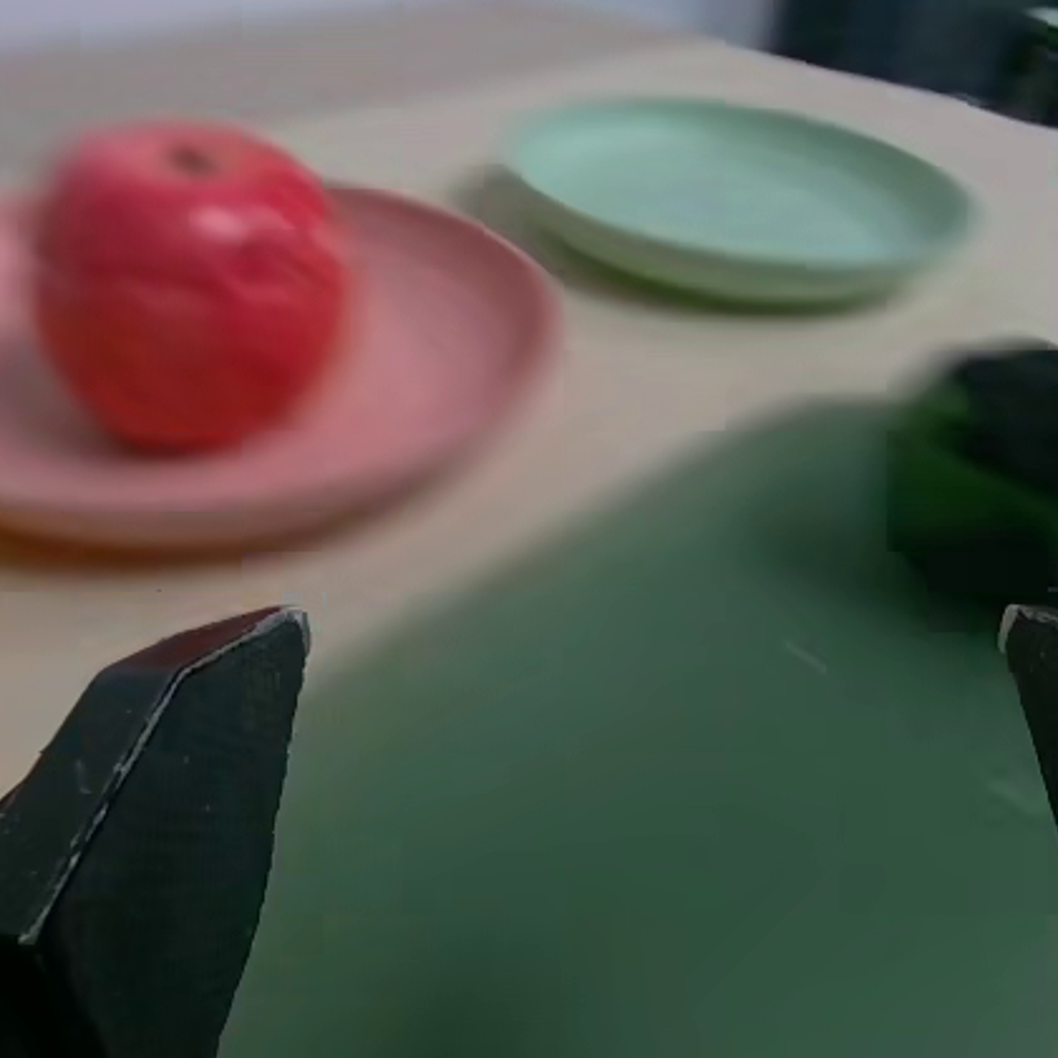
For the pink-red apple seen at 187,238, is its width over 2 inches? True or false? true
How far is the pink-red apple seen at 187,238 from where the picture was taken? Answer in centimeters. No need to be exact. 21 centimeters
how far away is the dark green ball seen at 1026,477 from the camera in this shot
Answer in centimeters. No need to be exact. 20 centimeters
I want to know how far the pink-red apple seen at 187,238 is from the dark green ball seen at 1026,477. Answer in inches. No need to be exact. 7 inches
